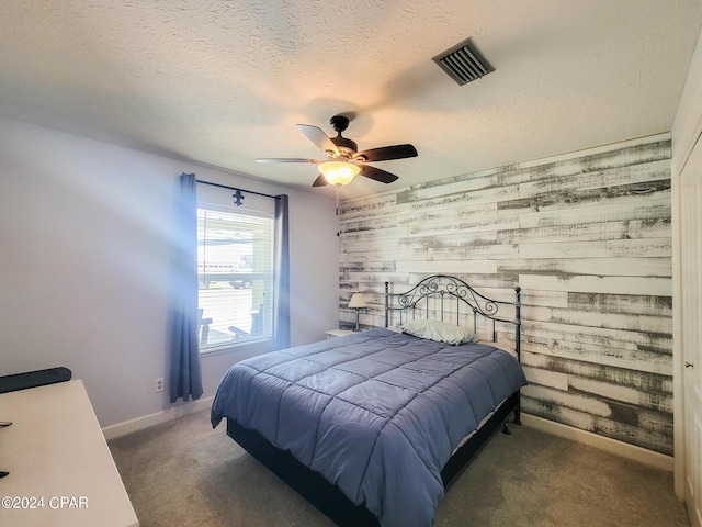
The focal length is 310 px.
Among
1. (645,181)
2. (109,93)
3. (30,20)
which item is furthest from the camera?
(645,181)

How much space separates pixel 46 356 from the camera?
2365 mm

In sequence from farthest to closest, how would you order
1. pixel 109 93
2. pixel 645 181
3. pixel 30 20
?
1. pixel 645 181
2. pixel 109 93
3. pixel 30 20

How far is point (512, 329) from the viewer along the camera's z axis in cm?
303

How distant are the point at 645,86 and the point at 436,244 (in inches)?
84.7

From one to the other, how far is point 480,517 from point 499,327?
5.66ft

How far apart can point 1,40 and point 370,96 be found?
1832 mm

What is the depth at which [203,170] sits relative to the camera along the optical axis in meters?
3.26

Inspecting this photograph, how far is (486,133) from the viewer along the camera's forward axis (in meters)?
2.40

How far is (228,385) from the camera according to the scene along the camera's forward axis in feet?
7.63

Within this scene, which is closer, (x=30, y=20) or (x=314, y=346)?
(x=30, y=20)

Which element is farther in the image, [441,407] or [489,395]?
[489,395]

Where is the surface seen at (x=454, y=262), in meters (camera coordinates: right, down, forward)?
(1.17, -0.01, 3.48)

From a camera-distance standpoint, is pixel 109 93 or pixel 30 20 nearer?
pixel 30 20

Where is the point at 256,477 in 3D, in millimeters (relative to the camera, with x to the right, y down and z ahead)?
(-661, 1485, 2143)

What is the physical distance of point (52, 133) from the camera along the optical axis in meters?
2.41

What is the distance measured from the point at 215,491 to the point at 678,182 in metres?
3.72

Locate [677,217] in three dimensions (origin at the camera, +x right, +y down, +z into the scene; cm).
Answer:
(222, -31, 209)

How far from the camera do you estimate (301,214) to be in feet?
13.8

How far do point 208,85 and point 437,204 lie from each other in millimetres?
2639

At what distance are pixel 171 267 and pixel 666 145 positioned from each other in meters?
4.29

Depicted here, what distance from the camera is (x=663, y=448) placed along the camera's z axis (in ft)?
7.56

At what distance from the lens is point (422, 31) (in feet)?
4.53
